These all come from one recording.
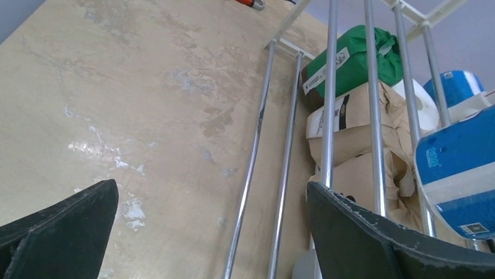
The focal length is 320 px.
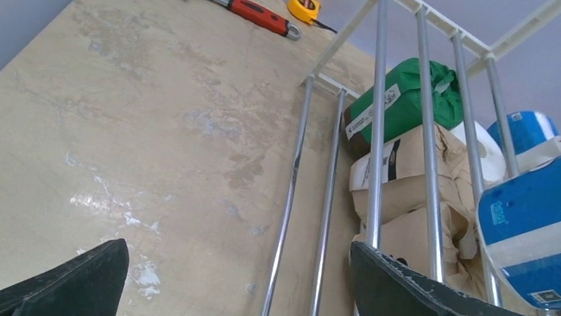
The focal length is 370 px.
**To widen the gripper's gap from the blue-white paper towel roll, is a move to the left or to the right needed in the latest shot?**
left

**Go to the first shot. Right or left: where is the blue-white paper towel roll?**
right

